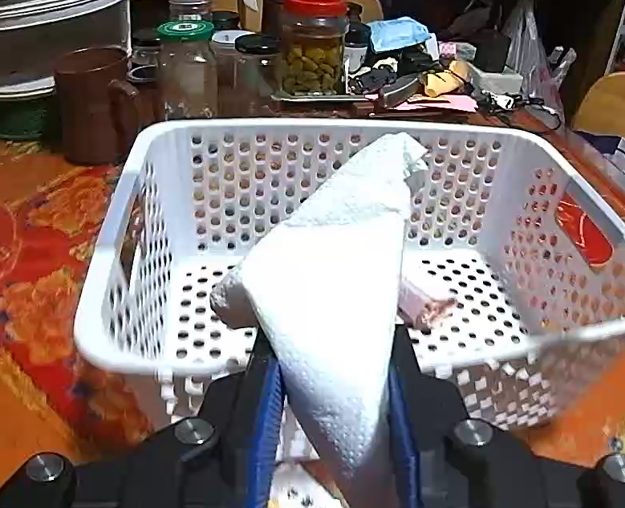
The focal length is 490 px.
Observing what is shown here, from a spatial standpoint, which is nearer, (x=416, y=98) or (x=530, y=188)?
(x=530, y=188)

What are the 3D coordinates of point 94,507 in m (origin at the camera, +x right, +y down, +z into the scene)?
(-0.036, 0.042, 0.067)

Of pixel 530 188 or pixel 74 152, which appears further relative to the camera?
pixel 74 152

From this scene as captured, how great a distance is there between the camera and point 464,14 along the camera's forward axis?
969 mm

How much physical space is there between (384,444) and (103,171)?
18.84 inches

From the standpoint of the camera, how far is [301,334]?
10.8 centimetres

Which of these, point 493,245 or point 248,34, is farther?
point 248,34

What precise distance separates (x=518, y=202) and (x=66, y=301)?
0.371 meters

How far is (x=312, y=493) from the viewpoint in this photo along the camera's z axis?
25.6 cm

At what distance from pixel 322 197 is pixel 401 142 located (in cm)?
2.8

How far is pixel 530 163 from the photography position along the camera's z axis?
1.173 ft

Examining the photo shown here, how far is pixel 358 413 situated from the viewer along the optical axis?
4.11 inches

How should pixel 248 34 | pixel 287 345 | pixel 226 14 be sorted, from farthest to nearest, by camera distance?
pixel 226 14, pixel 248 34, pixel 287 345

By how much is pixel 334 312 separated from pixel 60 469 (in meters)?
0.068

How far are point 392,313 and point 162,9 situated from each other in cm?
101.3

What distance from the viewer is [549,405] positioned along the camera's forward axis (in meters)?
0.264

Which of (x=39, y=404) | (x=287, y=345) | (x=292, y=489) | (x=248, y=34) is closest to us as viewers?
(x=287, y=345)

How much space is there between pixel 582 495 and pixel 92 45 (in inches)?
24.51

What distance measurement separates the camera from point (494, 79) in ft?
2.435

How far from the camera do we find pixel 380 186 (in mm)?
126

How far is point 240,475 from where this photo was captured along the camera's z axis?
7.6 centimetres

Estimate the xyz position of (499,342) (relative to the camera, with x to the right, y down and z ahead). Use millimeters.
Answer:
(137, 67, 342)

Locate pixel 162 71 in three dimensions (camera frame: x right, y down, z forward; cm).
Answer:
(-15.5, -18.2, 46.2)
